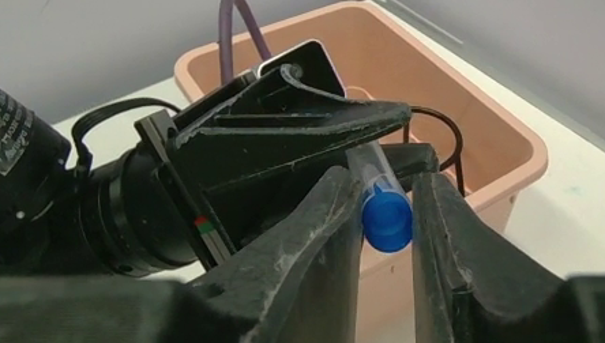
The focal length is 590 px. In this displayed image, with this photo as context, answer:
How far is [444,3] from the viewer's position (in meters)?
0.79

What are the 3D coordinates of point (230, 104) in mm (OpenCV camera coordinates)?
(-28, -28, 243)

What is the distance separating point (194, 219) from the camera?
22.7 centimetres

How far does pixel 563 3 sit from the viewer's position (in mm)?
618

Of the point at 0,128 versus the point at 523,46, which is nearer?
the point at 0,128

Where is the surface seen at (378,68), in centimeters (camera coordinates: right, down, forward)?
(8.2, -11.1, 62.3)

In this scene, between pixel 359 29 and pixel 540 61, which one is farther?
pixel 540 61

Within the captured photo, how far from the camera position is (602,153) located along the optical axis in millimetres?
620

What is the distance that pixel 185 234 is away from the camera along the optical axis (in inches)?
9.00

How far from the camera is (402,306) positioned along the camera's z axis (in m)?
0.49

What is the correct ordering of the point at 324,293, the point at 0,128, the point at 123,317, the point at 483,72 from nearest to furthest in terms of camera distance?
the point at 123,317 → the point at 324,293 → the point at 0,128 → the point at 483,72

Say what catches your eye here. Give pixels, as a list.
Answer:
- blue-capped clear tube (387, 215)

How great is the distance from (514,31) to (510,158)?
0.978 ft

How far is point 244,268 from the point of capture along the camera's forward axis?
3.49 inches

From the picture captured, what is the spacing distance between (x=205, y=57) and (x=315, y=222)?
47.4 cm

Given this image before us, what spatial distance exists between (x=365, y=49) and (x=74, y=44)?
0.34 metres

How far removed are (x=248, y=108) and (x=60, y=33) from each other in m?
0.52

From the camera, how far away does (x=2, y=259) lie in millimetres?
265
